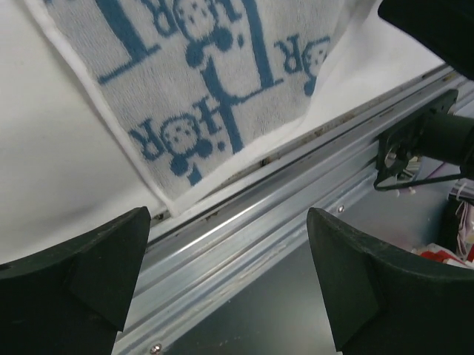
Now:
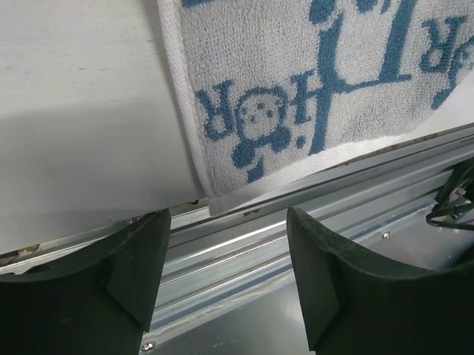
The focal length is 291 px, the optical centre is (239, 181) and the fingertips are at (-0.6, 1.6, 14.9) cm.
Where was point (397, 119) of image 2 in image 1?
[287, 110]
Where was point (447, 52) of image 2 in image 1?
[297, 58]
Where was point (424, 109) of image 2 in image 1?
[301, 98]
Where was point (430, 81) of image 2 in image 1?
[296, 78]
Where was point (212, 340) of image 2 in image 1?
[216, 338]
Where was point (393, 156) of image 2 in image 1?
[322, 141]
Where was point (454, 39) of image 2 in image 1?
[298, 49]
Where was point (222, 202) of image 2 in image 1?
[178, 205]
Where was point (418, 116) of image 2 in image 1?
[300, 103]
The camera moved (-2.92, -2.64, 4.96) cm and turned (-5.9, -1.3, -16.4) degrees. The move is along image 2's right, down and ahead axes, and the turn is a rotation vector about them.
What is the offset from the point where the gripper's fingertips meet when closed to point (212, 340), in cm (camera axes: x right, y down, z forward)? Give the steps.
Same point in image 1: (216, 338)
Lens distortion: small
Corrected for the turn = (216, 338) rotated by (5.9, 1.3, 16.4) degrees = (186, 290)
Disparity in y = 290 - 340 = -50 px
Pixels from centre = 290 - 181 = 109 px
Depth = (focal length × move down - pixels from centre × move ahead) / disparity = (291 × (-2.64) - 109 × 4.96) / (-50) = (-768.24 - 540.64) / (-50) = -1308.88 / (-50) = 26.2 cm
Right of the camera ≈ -2.5 cm
Down from the camera ≈ 14.5 cm
Offset = (right, down, depth) - fingertips = (-2.5, 14.5, 26.2) - (-0.6, 1.6, 14.9) = (-1.9, 12.9, 11.3) cm
Between the fingers? no
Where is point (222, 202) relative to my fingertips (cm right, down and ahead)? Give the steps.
Same point in image 1: (178, 205)
Lens distortion: small
Corrected for the turn = (178, 205) rotated by (5.9, 1.3, 16.4) degrees = (185, 158)
Disparity in y = 158 - 202 = -44 px
Pixels from centre = 158 - 181 = -23 px
Depth = (focal length × move down - pixels from centre × move ahead) / disparity = (291 × (-2.64) - (-23) × 4.96) / (-44) = (-768.24 - (-114.08)) / (-44) = -654.16 / (-44) = 14.9 cm
Right of the camera = (x - centre x) × depth / focal length = (222 - 239) × 14.9 / 291 = -0.9 cm
Down from the camera = (y - centre y) × depth / focal length = (202 - 181) × 14.9 / 291 = 1.1 cm
Offset = (right, down, depth) - fingertips = (-0.9, 1.1, 14.9) - (-0.6, 1.6, 14.9) = (-0.3, -0.5, 0.0) cm
Between the fingers? yes
